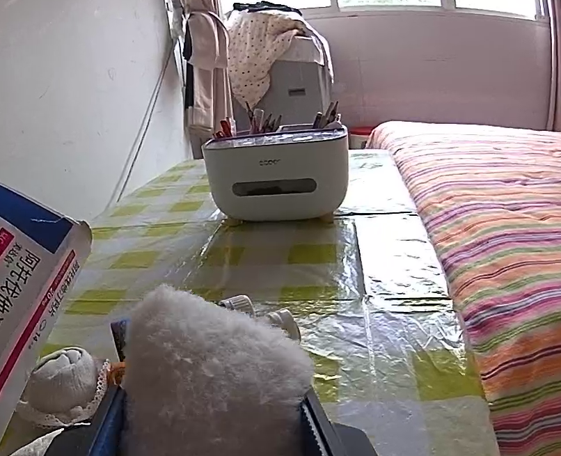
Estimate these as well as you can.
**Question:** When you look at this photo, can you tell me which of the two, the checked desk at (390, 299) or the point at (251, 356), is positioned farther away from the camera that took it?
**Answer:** the checked desk at (390, 299)

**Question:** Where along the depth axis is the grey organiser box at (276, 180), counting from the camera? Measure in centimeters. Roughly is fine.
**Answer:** roughly 57 cm

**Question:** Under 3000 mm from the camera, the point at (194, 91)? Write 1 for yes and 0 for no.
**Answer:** 1

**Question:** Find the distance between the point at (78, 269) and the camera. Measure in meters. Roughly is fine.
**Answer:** roughly 0.18 m

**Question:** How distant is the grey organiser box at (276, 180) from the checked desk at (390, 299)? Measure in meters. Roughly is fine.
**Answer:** roughly 0.25 m

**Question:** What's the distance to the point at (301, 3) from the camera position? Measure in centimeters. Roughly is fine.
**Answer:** roughly 253 cm

